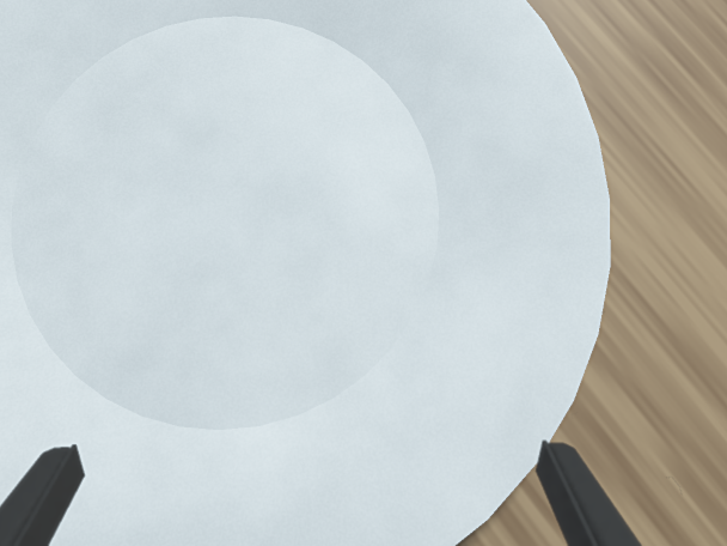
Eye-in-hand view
Does the plate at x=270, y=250 appear on the left or right relative to the tool tip?
Left.
Does the surface at x=163, y=545 appear on the left or right relative to the tool tip?
Left.
Does the surface at x=671, y=140 appear on the left or right relative to the tool tip?
Right.
Does the surface at x=599, y=12 appear on the left or right relative to the tool tip?
Right.
How far must you still advance to be level with the plate?
9.7 centimetres.
